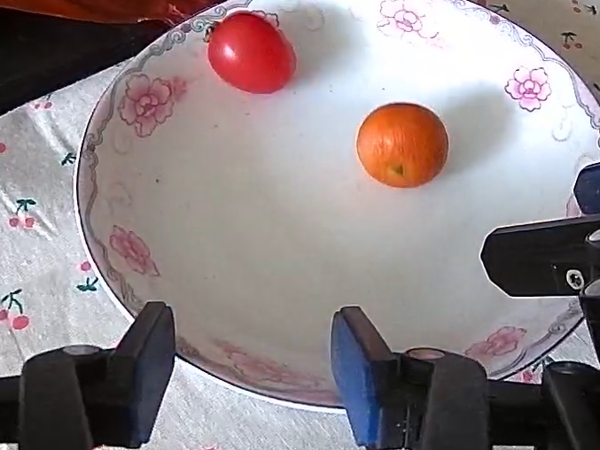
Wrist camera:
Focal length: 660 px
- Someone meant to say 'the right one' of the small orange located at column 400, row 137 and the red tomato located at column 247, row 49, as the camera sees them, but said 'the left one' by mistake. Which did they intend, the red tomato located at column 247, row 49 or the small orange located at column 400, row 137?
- the small orange
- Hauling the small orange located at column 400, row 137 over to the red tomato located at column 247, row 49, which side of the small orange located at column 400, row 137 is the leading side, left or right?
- left
